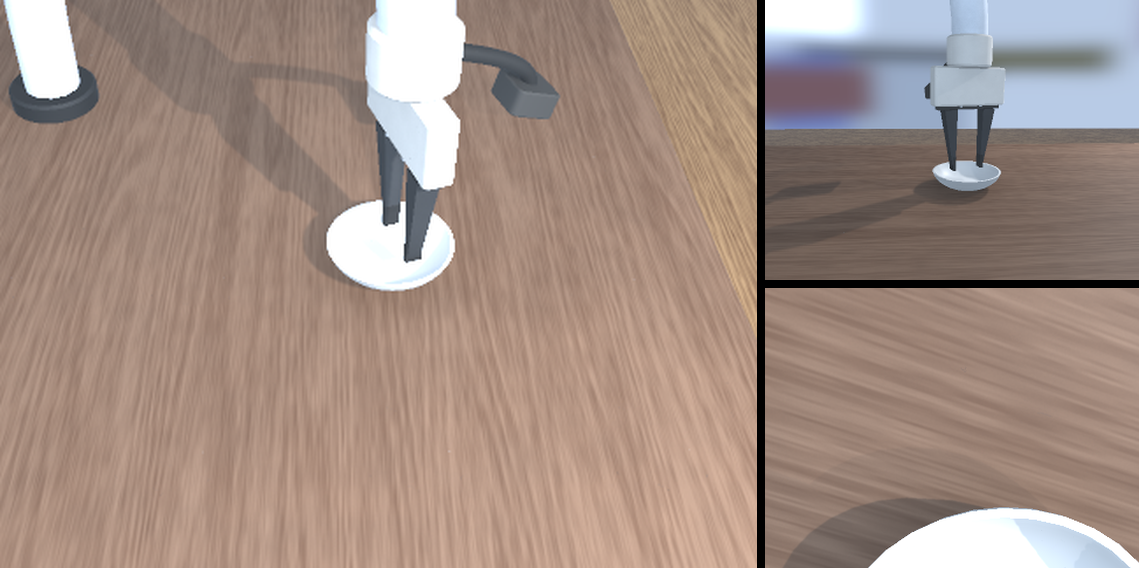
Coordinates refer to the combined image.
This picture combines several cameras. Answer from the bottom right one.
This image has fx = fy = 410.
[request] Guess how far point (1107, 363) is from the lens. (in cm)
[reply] 13.3
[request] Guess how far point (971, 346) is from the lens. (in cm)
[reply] 13.5
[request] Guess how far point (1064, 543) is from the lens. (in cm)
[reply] 14.1
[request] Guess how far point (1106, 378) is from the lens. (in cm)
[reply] 13.5
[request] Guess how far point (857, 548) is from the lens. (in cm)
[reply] 15.8
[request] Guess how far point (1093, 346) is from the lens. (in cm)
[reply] 13.2
